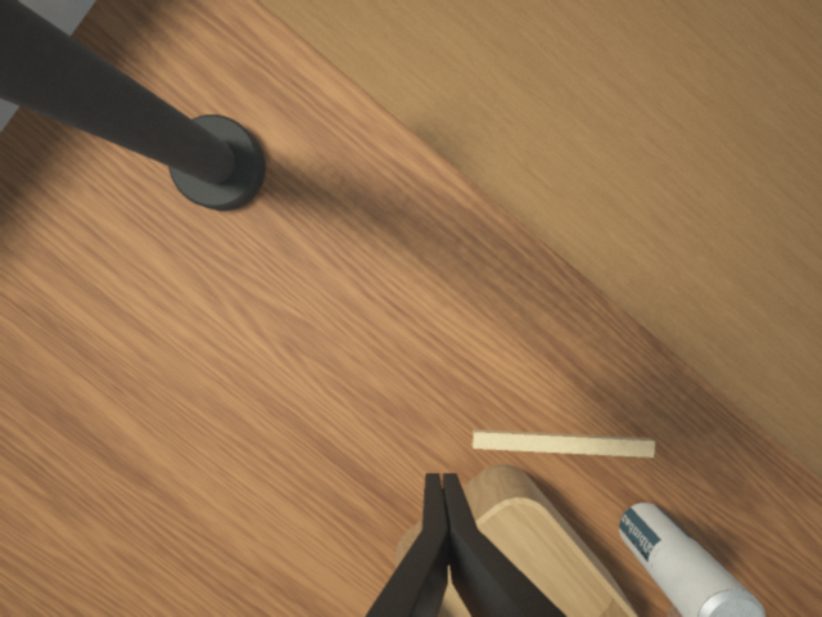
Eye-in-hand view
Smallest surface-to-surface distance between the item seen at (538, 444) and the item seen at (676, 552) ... 5 cm
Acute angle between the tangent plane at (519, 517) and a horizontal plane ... 0 deg
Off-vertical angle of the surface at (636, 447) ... 89 deg
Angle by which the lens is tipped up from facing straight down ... 4 deg
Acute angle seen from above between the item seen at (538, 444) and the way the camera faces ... 89 deg
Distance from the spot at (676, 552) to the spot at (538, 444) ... 14 cm
